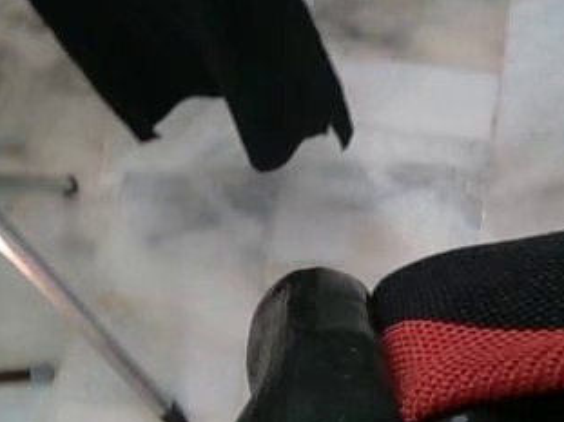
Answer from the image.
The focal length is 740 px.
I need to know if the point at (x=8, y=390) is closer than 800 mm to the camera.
no

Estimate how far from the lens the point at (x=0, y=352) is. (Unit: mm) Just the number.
1031

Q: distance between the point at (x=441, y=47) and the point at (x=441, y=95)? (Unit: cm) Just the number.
8.3

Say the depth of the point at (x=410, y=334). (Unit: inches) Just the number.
2.9

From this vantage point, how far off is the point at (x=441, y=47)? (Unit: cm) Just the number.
104.9

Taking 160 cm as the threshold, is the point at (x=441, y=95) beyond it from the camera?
no

